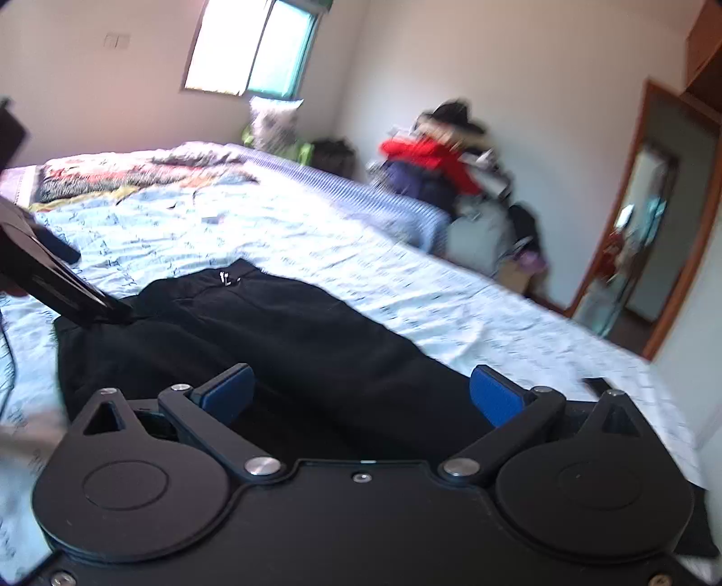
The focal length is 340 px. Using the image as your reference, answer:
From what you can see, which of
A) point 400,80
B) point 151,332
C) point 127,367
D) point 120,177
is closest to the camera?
point 127,367

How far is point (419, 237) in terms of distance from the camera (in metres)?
1.197

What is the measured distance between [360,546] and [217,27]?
271.9cm

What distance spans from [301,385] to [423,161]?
1.908 m

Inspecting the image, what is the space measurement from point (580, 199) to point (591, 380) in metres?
2.166

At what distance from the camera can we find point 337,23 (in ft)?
7.887

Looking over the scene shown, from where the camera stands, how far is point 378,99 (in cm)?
270.7

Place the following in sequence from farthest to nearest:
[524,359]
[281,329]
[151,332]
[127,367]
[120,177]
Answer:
[120,177]
[524,359]
[281,329]
[151,332]
[127,367]

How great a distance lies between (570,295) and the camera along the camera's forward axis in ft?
7.333

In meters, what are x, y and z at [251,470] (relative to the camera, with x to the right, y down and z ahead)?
(-0.021, 0.033, 0.053)

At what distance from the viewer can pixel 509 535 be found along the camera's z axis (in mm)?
38

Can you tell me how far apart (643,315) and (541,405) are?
422.4 centimetres

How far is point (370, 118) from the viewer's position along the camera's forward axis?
2.794 metres

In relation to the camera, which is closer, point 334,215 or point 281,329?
point 281,329

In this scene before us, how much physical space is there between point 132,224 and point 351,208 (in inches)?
32.09

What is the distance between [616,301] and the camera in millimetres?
3141

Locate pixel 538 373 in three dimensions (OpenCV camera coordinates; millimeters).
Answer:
(255, 119, 435)

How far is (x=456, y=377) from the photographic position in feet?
1.249

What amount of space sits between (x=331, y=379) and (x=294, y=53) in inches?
116.92

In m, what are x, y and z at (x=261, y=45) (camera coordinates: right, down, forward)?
(-0.815, -1.963, 2.036)

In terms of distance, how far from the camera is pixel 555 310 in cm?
227.7

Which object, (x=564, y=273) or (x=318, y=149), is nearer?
(x=564, y=273)

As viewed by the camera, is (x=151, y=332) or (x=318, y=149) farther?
(x=318, y=149)
